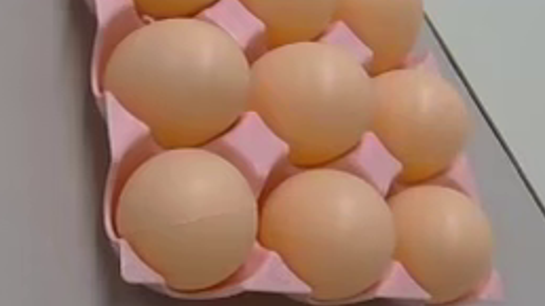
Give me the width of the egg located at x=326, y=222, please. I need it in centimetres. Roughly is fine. About 4 centimetres.
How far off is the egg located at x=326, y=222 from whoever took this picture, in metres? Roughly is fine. About 0.23 metres.
